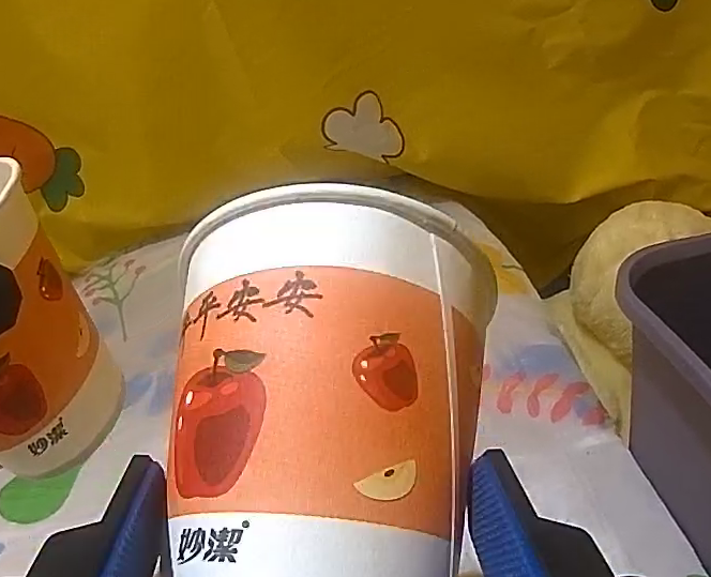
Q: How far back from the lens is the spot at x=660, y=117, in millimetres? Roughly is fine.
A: 526 millimetres
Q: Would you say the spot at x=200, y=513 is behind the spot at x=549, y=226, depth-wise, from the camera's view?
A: No
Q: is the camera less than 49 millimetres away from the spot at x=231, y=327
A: No
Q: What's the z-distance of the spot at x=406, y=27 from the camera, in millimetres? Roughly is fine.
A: 478 millimetres
